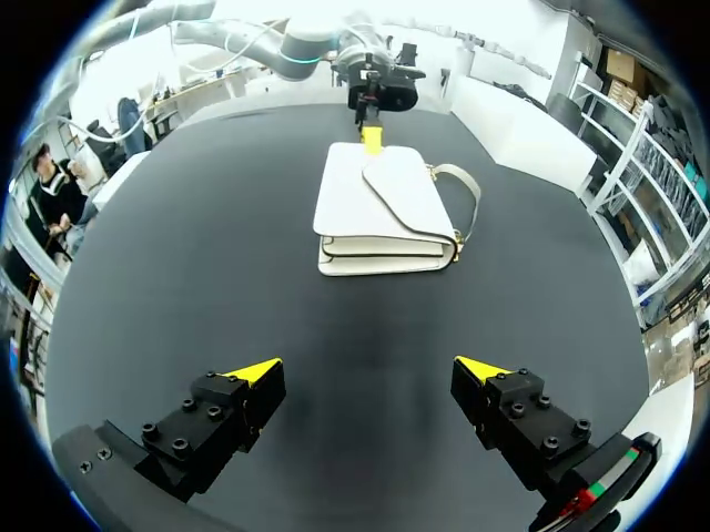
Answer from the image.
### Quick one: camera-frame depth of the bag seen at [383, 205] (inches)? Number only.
9

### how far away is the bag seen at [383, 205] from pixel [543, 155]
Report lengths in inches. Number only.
18

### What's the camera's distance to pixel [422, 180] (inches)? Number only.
10

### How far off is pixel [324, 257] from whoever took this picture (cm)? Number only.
23

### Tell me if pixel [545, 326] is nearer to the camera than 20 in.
Yep

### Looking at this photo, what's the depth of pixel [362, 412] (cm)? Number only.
17

